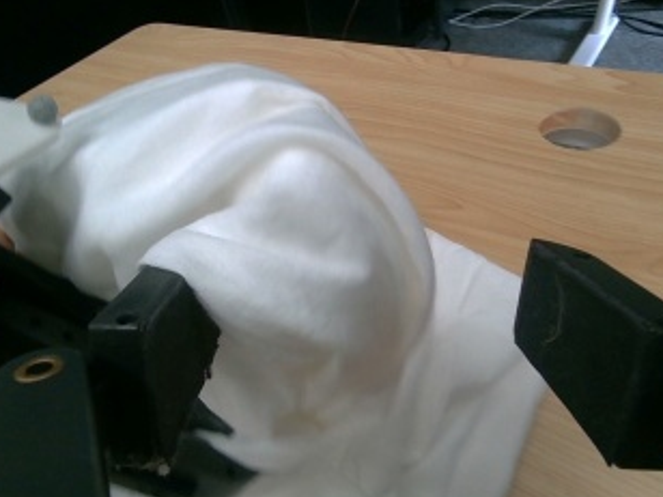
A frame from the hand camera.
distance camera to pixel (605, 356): 75mm.
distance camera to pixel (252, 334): 90mm.
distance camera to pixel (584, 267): 86mm.
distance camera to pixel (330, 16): 1498mm.
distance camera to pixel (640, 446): 72mm.
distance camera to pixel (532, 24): 1793mm.
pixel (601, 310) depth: 77mm.
